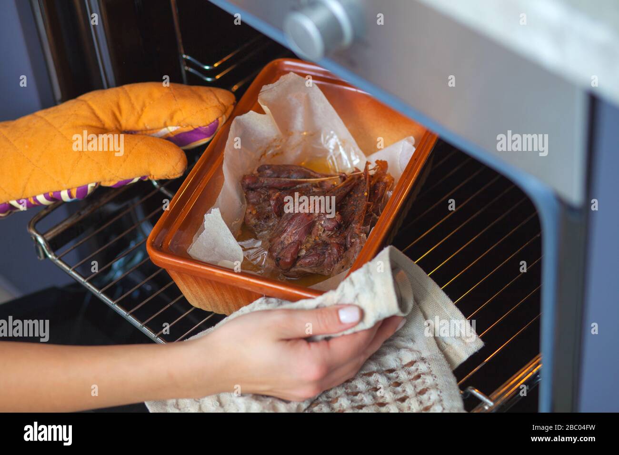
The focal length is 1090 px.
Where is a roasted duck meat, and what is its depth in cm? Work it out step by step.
Pixel: (314, 227)
Opposite edges: (247, 224), (384, 205)
Span in pixels = √((384 - 247)² + (224 - 205)²) = 138 px
True span ≈ 11.8 cm
Distance from the camera = focal length × true span / span in pixels = 1090 × 11.8 / 138 = 93.2 cm
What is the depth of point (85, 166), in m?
0.91
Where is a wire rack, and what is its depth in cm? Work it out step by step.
Pixel: (437, 249)
Opposite edges: (36, 241), (537, 278)
Span in pixels = √((537 - 36)² + (278 - 241)²) = 502 px
True span ≈ 45.3 cm
Distance from the camera = focal length × true span / span in pixels = 1090 × 45.3 / 502 = 98.4 cm
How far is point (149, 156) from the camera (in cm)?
92.0
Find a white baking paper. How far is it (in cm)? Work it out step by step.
Pixel: (282, 143)
Opposite edges: (187, 251), (336, 113)
Span in pixels = √((336 - 187)² + (251 - 113)²) = 203 px
True span ≈ 18.4 cm
Distance from the camera = focal length × true span / span in pixels = 1090 × 18.4 / 203 = 98.8 cm
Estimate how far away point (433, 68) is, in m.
0.63
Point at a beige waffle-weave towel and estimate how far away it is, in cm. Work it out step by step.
Pixel: (394, 362)
Opposite edges: (151, 410), (465, 321)
Span in pixels = √((465 - 151)² + (410 - 321)²) = 326 px
True span ≈ 24.7 cm
Distance from the camera = focal length × true span / span in pixels = 1090 × 24.7 / 326 = 82.6 cm
